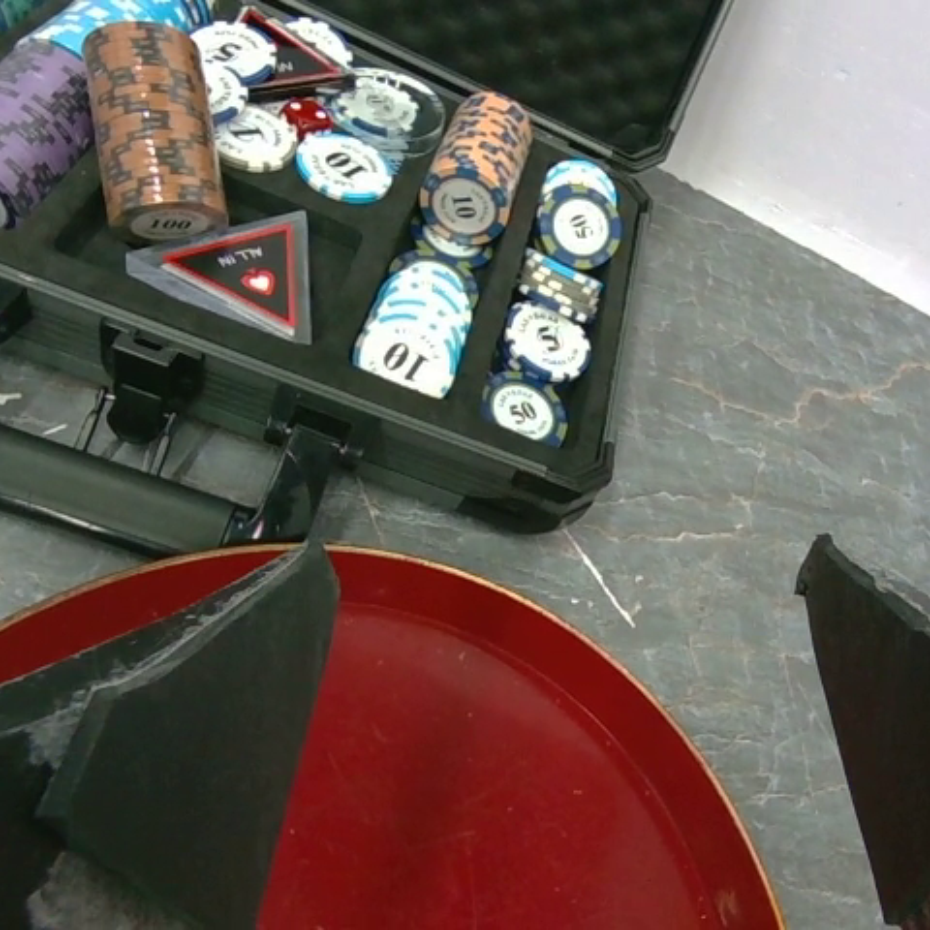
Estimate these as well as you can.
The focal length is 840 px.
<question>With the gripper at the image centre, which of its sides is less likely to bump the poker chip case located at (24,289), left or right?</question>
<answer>right</answer>
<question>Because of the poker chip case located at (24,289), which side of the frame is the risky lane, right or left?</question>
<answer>left</answer>
